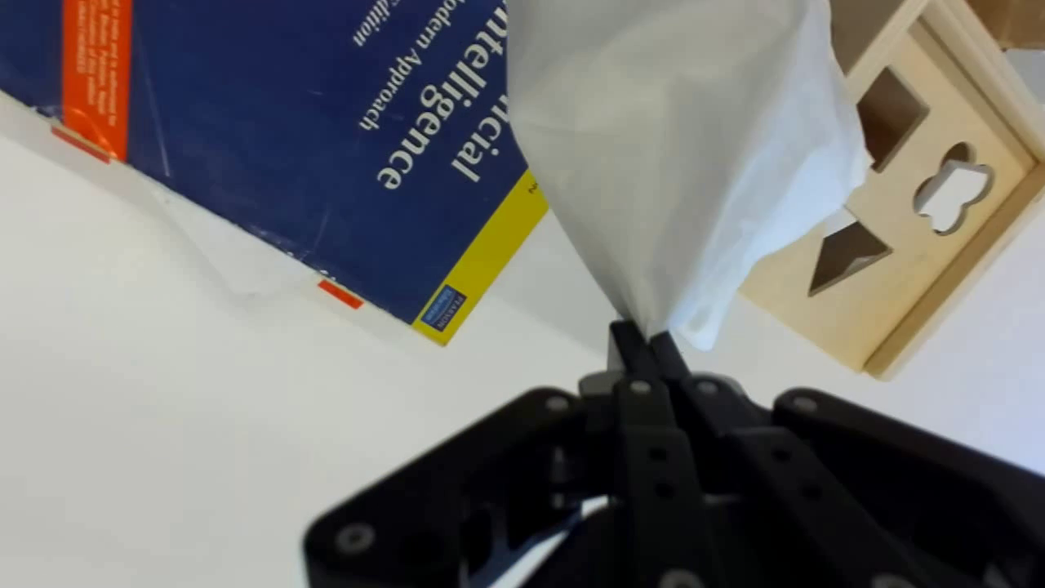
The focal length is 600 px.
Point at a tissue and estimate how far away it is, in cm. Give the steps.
Location: (686, 147)
Endpoints: (534, 175), (864, 175)
Size in pixels = 864 − 534 = 330 px
True size ≈ 8.8 cm
Depth = focal length × true size / size in pixels = 600 × 8.8 / 330 = 16.0 cm
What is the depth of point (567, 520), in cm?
12.2
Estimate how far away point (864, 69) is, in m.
0.245
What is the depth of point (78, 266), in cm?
31.6
